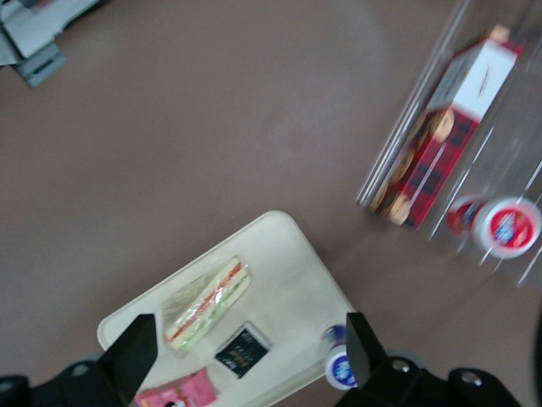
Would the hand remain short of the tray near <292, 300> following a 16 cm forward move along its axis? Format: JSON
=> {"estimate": true}
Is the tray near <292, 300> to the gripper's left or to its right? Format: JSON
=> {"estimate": "right"}
